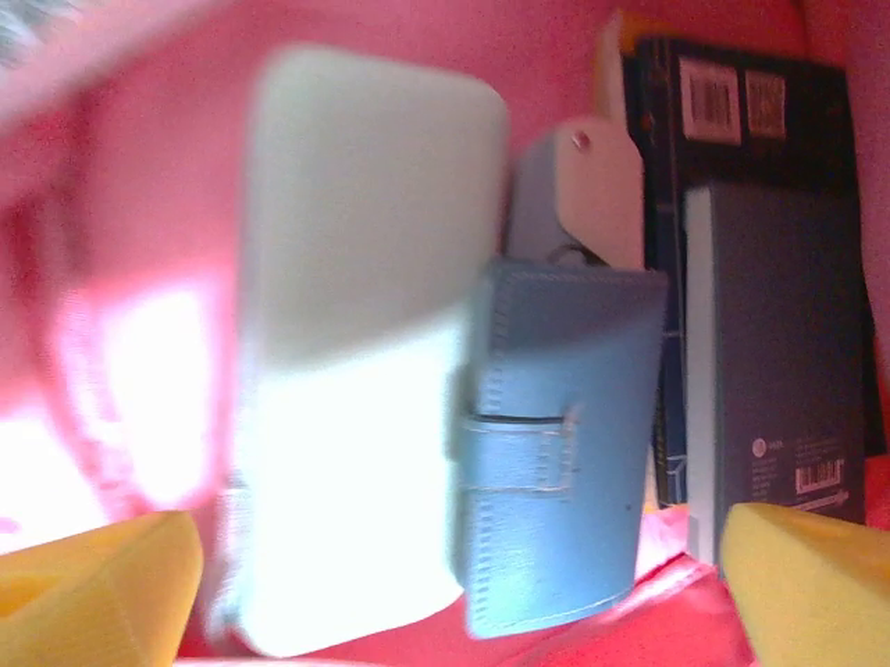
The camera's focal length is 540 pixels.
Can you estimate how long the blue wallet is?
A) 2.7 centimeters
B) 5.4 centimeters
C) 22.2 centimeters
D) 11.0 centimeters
D
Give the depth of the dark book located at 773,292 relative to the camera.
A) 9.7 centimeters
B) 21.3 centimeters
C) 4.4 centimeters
B
